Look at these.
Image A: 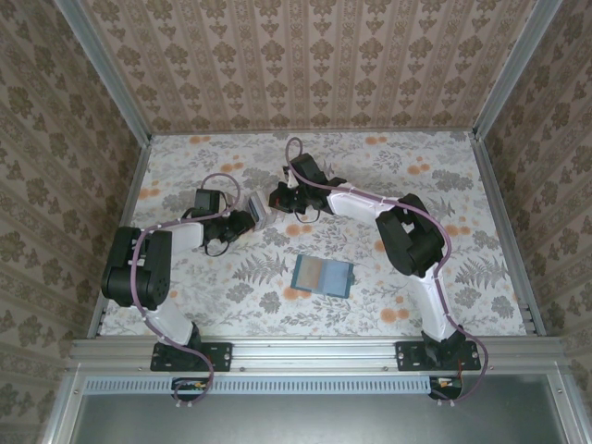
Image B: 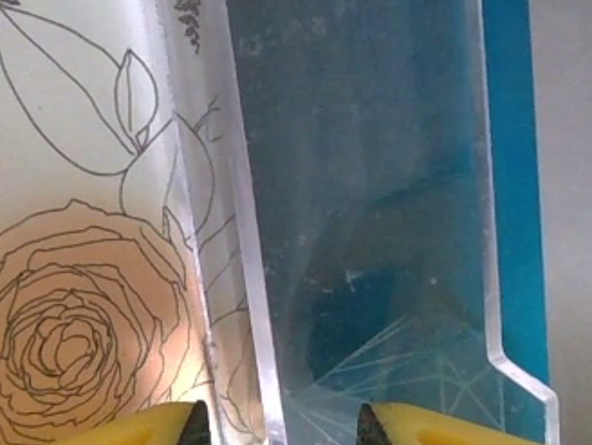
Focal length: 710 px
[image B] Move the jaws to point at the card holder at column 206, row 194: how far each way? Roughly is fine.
12 mm left, 24 mm up.
